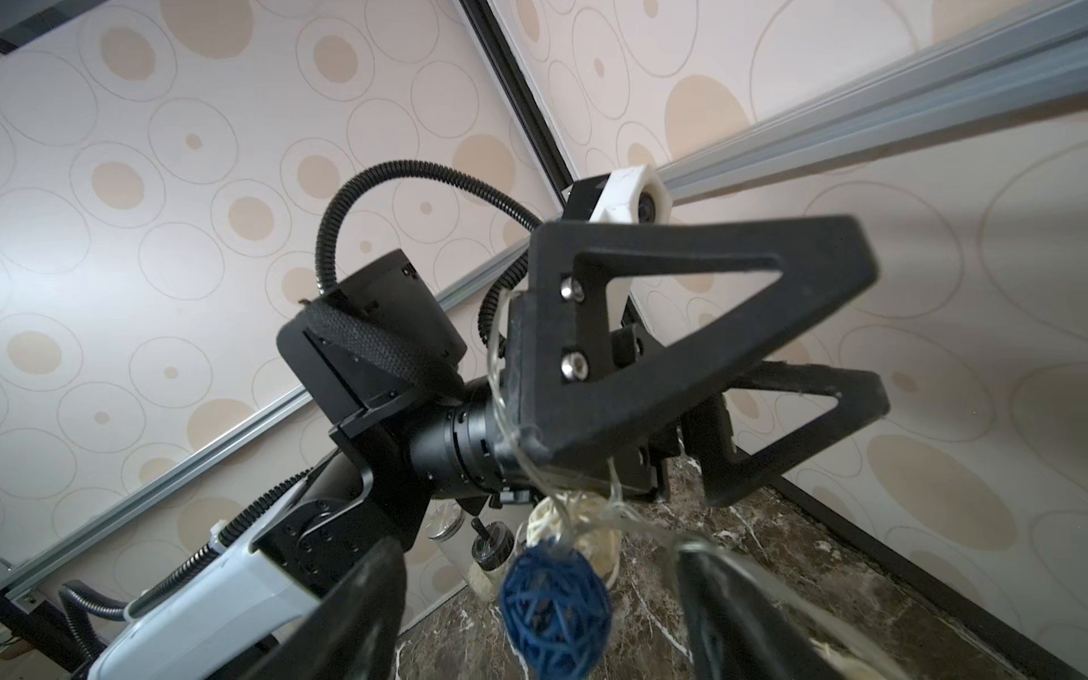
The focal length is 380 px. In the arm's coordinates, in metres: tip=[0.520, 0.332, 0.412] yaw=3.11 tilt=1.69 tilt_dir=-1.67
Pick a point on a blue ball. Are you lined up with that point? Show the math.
Blue ball: at (553, 607)
Going straight down, the gripper lands at: (547, 559)
Gap right in the image ≈ -0.002 m
Gap up in the image ≈ -0.007 m
Image right, in the arm's axes = (cos(yaw), sin(yaw)) = (cos(3.11), sin(3.11)) = (-1.000, 0.032)
Image up, in the arm's axes = (-sin(yaw), cos(yaw)) = (-0.032, -1.000)
Move = gap right × image right + gap up × image up = -0.002 × (-1.000, 0.032) + (-0.007) × (-0.032, -1.000) = (0.002, 0.007) m
Goal = tip + move = (0.520, 0.332) + (0.002, 0.007) = (0.522, 0.339) m
Distance to move = √(0.002² + 0.007²) = 0.007 m
Lined up (within 0.02 m)? 0.007 < 0.02, so yes
